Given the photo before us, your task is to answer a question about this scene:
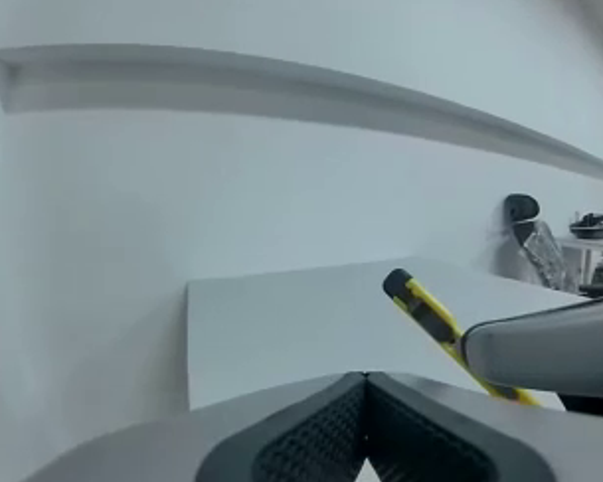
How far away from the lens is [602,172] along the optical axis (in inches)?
83.41

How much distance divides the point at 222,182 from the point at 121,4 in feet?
2.132

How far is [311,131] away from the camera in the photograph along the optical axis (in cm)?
110.1

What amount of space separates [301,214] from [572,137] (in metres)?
2.137

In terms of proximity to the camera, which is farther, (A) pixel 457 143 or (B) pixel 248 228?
(A) pixel 457 143

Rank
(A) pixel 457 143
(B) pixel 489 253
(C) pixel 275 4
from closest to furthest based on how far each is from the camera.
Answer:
(C) pixel 275 4 < (A) pixel 457 143 < (B) pixel 489 253

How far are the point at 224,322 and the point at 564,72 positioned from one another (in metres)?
2.688

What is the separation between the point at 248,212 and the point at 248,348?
591 millimetres

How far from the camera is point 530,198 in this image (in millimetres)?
1525

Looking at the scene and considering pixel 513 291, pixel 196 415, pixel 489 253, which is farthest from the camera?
pixel 489 253

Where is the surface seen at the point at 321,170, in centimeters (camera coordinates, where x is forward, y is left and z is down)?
(113.3, -7.2, -27.1)

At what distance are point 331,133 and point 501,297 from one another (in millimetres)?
849

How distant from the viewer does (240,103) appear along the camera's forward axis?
1.004 meters

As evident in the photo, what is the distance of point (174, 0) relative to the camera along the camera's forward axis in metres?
0.752

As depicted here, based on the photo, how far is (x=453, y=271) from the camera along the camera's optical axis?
1.019 metres

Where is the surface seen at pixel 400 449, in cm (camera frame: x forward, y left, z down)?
(8.1, -2.9, 6.7)

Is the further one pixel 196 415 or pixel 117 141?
pixel 117 141

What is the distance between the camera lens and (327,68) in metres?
0.935

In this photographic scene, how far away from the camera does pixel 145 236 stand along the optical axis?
3.160ft

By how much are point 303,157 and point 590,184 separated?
2.885 metres

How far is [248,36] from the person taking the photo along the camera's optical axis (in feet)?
2.758

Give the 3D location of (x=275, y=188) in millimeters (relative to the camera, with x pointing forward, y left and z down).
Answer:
(1086, 96, -190)
